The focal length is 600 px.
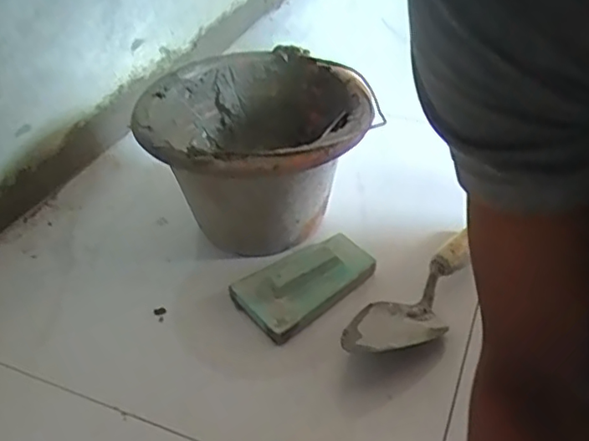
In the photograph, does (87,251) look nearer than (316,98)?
Yes

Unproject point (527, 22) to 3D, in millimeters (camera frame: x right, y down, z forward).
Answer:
(88, -74, 227)

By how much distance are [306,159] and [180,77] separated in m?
0.259

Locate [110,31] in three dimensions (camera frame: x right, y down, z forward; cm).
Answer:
(-28.4, -29.3, 93.3)

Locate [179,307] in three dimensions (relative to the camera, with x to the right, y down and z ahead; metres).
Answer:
(-0.121, 0.092, 0.632)

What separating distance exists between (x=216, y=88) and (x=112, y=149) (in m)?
0.223

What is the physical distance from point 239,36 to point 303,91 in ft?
2.130

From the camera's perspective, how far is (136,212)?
779 millimetres

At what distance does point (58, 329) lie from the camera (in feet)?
2.033

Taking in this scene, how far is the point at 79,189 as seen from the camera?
0.822 meters

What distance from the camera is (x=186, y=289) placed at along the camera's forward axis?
64.0cm

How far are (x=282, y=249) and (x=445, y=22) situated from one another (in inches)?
18.67

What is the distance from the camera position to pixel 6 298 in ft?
2.122

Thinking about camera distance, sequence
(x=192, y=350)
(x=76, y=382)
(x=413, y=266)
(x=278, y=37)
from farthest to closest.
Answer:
(x=278, y=37) > (x=413, y=266) > (x=192, y=350) > (x=76, y=382)

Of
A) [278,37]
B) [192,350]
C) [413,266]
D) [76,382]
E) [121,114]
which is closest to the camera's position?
[76,382]

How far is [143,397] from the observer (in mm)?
630

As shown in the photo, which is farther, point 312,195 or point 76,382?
point 312,195

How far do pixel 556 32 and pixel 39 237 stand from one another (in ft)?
2.150

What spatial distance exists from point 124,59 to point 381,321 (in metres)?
0.651

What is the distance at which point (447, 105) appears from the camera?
276mm

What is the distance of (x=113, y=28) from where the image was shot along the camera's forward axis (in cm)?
94.3

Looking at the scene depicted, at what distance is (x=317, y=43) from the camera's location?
4.657 ft

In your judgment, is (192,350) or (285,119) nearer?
(192,350)
